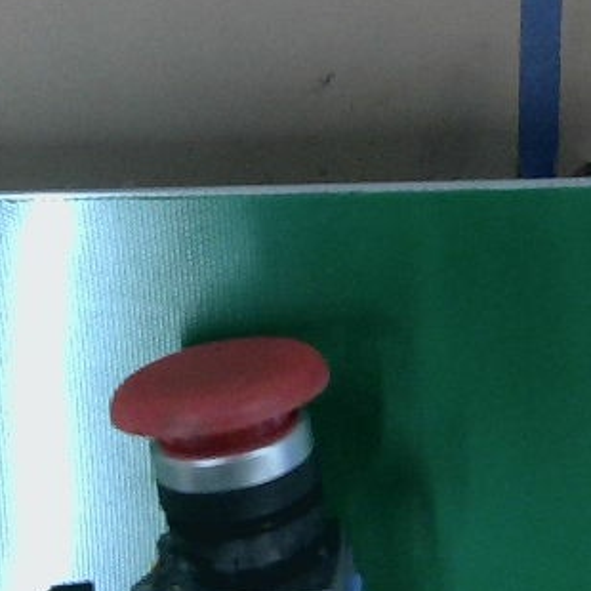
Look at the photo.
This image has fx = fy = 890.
Measured along its longest side, the red button is about thirty-nine millimetres.
From where the picture was taken, the red button is about one hundred fifty millimetres away.
